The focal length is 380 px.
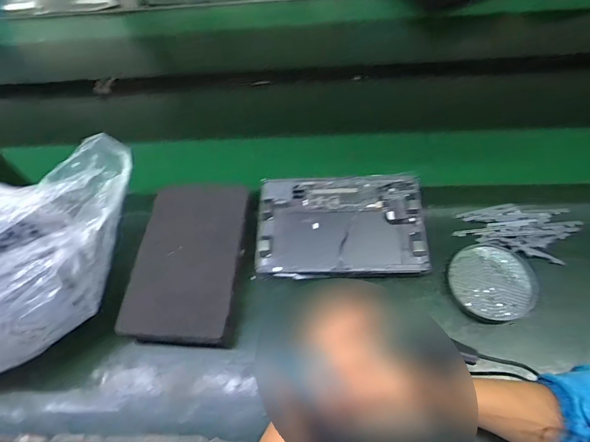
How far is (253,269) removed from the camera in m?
0.566

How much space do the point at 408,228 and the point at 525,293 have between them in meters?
0.187

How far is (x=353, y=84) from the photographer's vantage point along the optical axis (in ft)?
4.517

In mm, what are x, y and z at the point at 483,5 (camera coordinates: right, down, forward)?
(434, -496, 859)

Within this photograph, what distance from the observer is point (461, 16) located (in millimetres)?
938

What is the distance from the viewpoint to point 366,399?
1.489 feet

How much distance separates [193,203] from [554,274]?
0.563 meters

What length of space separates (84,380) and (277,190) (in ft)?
1.306

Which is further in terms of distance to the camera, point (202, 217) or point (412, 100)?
point (412, 100)

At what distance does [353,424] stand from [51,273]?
422mm

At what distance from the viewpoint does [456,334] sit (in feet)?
1.726

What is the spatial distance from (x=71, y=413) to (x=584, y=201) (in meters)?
0.853

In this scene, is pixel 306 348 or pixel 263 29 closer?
pixel 306 348

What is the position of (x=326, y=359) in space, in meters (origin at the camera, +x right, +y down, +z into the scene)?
(0.040, 0.177, 0.479)

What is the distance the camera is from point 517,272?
548mm

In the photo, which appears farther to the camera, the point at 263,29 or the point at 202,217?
the point at 263,29

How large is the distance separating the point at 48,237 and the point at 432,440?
54.0cm

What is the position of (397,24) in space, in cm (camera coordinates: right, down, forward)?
(30.5, -58.8, 112.1)

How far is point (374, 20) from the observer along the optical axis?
1149 millimetres

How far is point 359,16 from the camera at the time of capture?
3.827ft

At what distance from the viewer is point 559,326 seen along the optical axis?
1.777 feet

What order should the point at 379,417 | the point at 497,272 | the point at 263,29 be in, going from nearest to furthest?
1. the point at 379,417
2. the point at 497,272
3. the point at 263,29

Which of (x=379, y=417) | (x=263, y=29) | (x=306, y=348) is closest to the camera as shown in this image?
(x=379, y=417)
